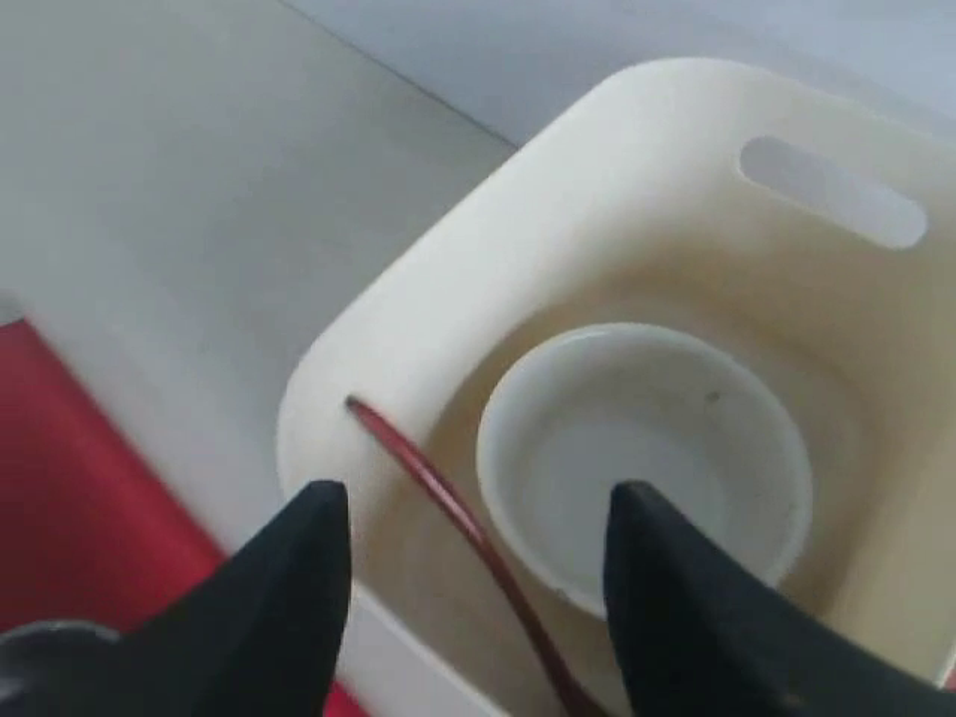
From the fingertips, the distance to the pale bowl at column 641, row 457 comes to 23.4 cm.
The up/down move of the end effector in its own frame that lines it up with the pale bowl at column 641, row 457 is 10.1 cm down.
